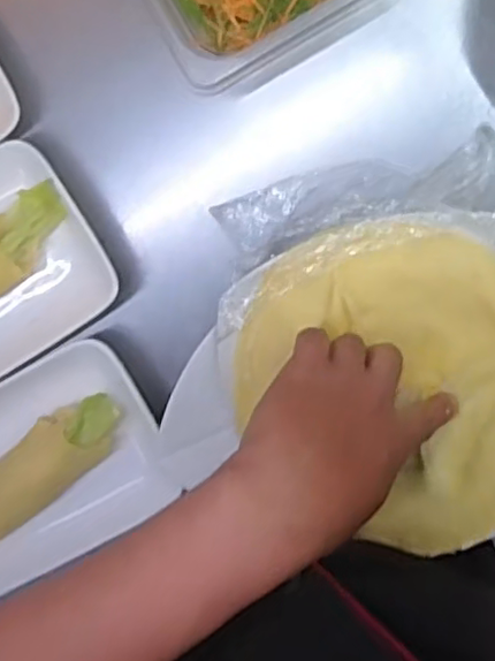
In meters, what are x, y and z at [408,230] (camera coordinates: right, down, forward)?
(0.106, -0.066, 0.447)

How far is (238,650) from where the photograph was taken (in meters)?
0.40

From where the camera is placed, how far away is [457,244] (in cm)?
44.2

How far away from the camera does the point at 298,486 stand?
345 millimetres

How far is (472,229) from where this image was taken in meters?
0.43

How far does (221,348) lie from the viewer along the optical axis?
1.619 feet

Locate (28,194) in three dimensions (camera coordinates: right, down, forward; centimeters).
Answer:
(-15.4, -10.1, 50.8)

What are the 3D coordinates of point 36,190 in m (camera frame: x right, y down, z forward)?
(-0.148, -0.103, 0.508)

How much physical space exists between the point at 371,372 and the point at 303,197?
13.9 centimetres

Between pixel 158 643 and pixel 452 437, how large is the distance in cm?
21.8

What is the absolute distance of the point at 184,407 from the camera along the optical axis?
51.9 cm

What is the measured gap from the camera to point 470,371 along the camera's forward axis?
18.09 inches

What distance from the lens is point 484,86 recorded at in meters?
0.45

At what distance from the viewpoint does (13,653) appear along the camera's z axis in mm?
331
